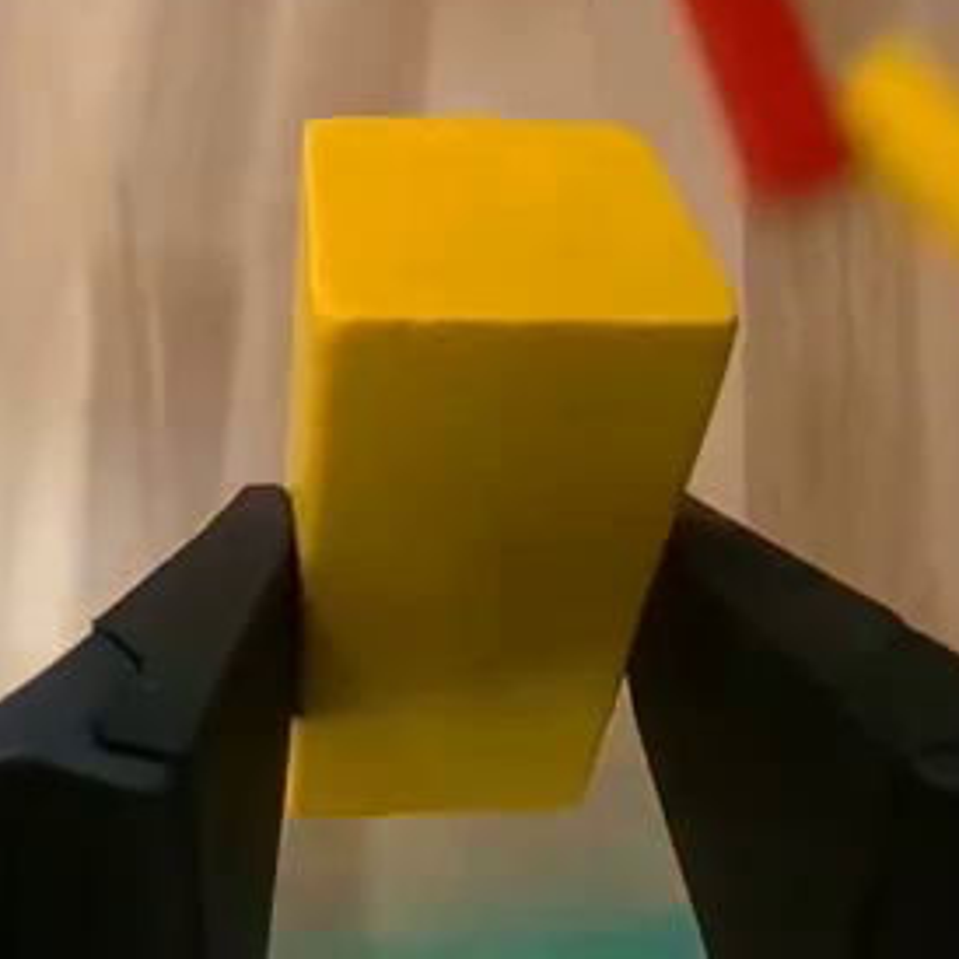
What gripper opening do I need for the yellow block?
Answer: 29 millimeters.
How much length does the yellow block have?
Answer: 62 millimeters.
